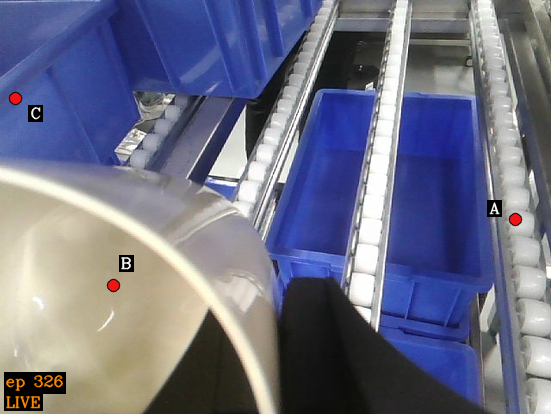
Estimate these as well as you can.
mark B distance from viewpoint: 155 millimetres
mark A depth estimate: 450 millimetres
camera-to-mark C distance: 417 millimetres
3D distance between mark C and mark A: 517 millimetres
